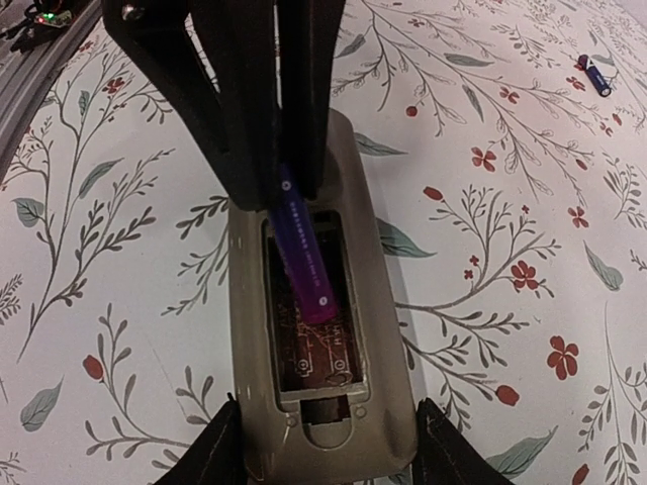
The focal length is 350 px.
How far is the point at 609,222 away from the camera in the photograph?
5.15 inches

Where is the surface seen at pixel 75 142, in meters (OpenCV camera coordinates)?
(-0.138, -0.054, 0.151)

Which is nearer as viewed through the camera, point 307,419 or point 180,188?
point 307,419

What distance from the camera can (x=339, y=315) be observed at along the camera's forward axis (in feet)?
0.316

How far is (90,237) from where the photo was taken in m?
0.124

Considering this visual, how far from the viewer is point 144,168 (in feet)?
0.462

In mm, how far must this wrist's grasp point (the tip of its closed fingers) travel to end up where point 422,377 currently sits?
33

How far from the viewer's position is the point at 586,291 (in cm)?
11.5

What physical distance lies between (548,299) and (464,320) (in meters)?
0.039

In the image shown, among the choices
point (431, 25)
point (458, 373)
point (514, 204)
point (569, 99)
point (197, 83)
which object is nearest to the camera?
point (197, 83)

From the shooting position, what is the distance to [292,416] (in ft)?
0.256

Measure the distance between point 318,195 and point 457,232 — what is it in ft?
0.190

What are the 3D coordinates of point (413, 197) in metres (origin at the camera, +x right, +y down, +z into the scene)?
(0.036, -0.017, 0.134)

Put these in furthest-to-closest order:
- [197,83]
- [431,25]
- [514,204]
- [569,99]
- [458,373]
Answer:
[431,25], [569,99], [514,204], [458,373], [197,83]

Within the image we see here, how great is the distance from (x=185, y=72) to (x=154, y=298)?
0.258 feet

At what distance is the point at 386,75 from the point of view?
0.171 meters

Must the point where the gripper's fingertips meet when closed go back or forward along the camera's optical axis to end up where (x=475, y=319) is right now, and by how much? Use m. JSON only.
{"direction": "forward", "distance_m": 0.018}

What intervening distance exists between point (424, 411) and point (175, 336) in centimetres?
8.3

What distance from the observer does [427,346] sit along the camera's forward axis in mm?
108

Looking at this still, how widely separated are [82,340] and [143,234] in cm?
4.9

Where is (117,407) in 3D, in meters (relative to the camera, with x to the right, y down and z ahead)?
(-0.072, 0.058, 0.095)

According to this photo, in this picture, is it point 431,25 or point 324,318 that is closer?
point 324,318

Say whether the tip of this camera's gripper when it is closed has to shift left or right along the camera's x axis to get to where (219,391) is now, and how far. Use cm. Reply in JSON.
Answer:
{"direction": "left", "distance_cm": 3.5}

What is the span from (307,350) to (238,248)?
3.7 cm

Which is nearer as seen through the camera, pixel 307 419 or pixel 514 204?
pixel 307 419

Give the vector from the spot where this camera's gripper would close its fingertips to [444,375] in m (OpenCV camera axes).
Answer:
(0.038, -0.008, 0.010)

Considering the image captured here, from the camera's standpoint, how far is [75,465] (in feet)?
0.272
